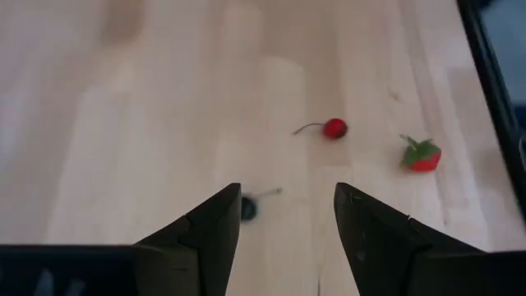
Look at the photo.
Prompt: distance from fingertips to the strawberry at (422, 154)?
Response: 22.0 centimeters

